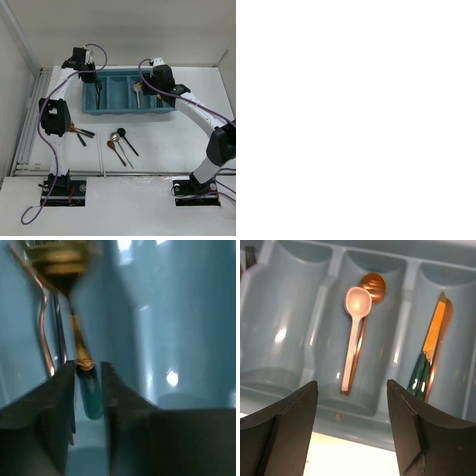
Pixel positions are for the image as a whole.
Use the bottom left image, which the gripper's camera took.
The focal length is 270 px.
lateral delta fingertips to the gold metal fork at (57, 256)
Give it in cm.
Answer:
2.6 centimeters to the left.
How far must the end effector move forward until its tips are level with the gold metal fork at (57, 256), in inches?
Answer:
About 4.3 inches, forward only.
